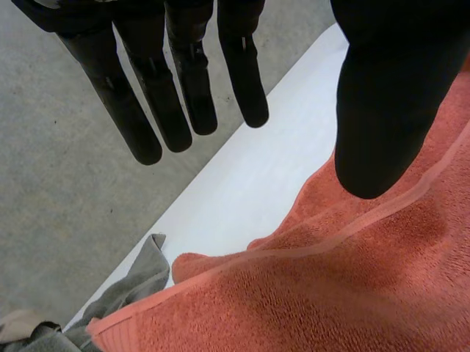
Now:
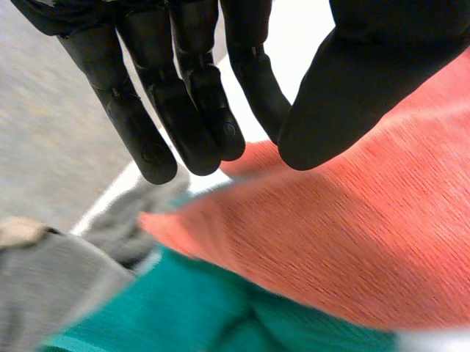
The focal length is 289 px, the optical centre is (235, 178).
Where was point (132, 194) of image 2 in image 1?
[121, 286]
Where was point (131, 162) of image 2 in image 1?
[133, 247]
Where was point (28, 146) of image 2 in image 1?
[45, 238]
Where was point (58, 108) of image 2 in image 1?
[72, 205]
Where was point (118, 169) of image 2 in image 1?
[121, 254]
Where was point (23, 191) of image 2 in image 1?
[37, 277]
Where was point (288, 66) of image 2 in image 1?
[255, 171]
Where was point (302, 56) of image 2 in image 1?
[266, 162]
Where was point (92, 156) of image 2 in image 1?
[99, 244]
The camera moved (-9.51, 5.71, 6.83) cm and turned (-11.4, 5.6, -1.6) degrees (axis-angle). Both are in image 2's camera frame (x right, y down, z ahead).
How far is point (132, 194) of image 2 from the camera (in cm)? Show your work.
Match in image 1: (121, 286)
Lens distortion: small
With the camera's turn undone = (121, 286) rotated by (11.4, -5.6, 1.6) degrees = (92, 224)
Shift in x = 92 - 132 = -40 px
Pixels from centre = 92 - 235 = -143 px
Depth = (focal length * move right - pixels from centre * move ahead) / shift = (289 * (-9.51) - (-143) * 6.83) / (-40) = (-2748.39 - (-976.69)) / (-40) = -1771.7 / (-40) = 44.3 cm
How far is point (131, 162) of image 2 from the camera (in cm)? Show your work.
Match in image 1: (133, 247)
Lens distortion: small
With the camera's turn undone = (133, 247) rotated by (11.4, -5.6, 1.6) degrees = (102, 186)
Shift in x = 102 - 131 = -29 px
Pixels from centre = 102 - 235 = -133 px
Depth = (focal length * move right - pixels from centre * move ahead) / shift = (289 * (-9.51) - (-133) * 6.83) / (-29) = (-2748.39 - (-908.39)) / (-29) = -1840 / (-29) = 63.4 cm
